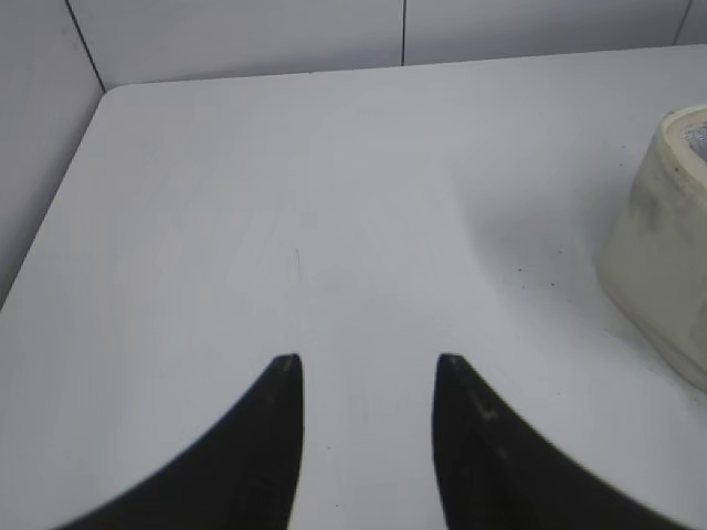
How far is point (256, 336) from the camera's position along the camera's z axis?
1.399 ft

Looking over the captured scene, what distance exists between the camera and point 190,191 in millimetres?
556

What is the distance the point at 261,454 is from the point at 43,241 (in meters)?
0.514

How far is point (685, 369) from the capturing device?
38.7 cm

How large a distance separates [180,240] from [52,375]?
6.10 inches

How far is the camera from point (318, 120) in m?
0.637

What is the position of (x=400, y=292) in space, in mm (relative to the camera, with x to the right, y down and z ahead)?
(39, 37, 450)

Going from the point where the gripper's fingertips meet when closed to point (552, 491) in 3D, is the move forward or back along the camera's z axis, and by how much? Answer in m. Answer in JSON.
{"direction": "back", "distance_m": 0.050}

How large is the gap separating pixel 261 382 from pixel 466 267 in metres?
0.382

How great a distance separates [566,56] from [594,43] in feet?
0.178

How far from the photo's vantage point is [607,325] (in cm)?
41.9

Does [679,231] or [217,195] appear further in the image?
[217,195]

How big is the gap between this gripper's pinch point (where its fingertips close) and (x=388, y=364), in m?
0.289

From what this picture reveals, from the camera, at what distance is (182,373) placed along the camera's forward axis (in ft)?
1.333

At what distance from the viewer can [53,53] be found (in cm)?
59.5

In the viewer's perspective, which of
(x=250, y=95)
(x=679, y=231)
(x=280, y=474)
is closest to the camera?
(x=280, y=474)

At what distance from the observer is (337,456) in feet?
1.170

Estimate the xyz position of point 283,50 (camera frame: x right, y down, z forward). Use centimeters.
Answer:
(-8.9, -25.0, 69.2)

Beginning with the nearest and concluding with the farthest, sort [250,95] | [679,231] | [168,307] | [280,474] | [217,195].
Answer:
1. [280,474]
2. [679,231]
3. [168,307]
4. [217,195]
5. [250,95]

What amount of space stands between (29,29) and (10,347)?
326 millimetres

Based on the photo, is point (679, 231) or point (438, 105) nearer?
point (679, 231)

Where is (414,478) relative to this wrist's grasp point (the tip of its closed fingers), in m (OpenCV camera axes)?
(0.036, 0.111, 0.225)

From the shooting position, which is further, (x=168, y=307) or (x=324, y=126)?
(x=324, y=126)

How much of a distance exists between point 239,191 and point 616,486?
406 millimetres

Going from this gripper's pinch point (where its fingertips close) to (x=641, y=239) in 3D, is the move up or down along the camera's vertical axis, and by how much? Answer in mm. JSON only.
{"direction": "up", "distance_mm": 41}

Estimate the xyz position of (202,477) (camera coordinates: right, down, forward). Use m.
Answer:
(-0.020, 0.031, 0.072)

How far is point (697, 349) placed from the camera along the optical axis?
1.229ft
